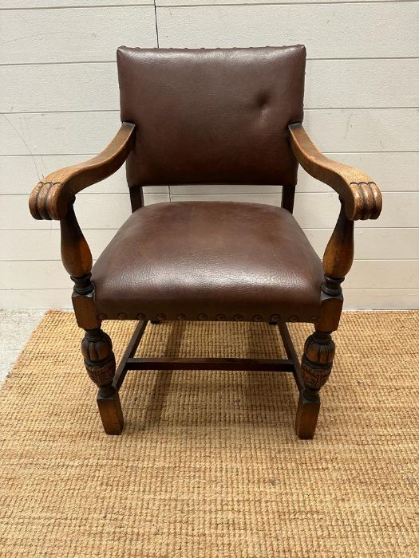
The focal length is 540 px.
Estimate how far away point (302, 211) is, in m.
1.74
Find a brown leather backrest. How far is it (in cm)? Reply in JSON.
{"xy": [211, 113], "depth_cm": 140.5}
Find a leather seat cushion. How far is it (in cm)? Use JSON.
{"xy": [208, 265], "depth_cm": 117.5}
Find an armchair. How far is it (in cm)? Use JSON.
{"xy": [208, 237], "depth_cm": 125.8}
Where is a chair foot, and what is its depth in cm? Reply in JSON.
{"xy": [313, 381], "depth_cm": 126.9}
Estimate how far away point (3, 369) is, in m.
1.66
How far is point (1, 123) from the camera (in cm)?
162.5
